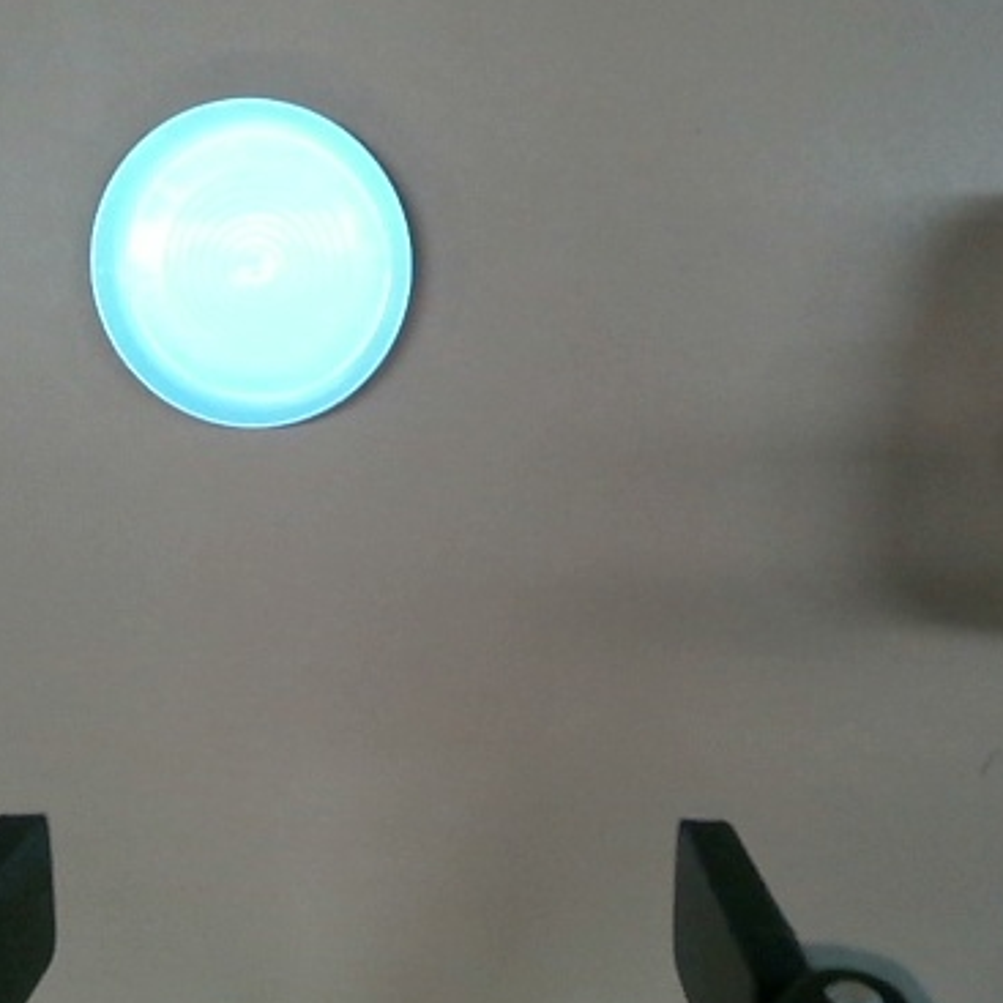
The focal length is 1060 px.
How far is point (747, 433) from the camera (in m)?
0.623
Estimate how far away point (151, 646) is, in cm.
65.8
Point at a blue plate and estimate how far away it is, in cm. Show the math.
Location: (252, 260)
Edges: (251, 99), (251, 427)
Span in pixels = 427 - 99 = 328 px
True span ~ 18.5 cm
Distance = focal length * true span / span in pixels = 1060 * 18.5 / 328 = 59.8 cm
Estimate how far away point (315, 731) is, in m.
0.662
